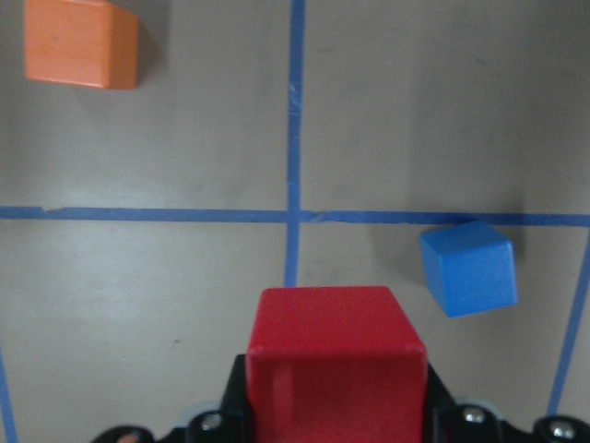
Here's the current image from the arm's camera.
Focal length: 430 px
Input: When the blue block at column 467, row 258 is moved over to the red block at column 336, row 365, does it end up farther from the camera or closer to it? Return JSON.
Output: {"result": "closer"}
Input: At a 0.047 meters opening, is the blue block at column 467, row 258 too wide for the gripper fingers? Return JSON.
Output: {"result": true}
Input: Given the blue block at column 467, row 258, is the red block at column 336, row 365 left or right of it in the image? Return JSON.
Output: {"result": "left"}
Input: To reach the red block at column 336, row 365, which vertical direction in the picture must the blue block at column 467, row 258 travel? Return JSON.
Output: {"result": "down"}
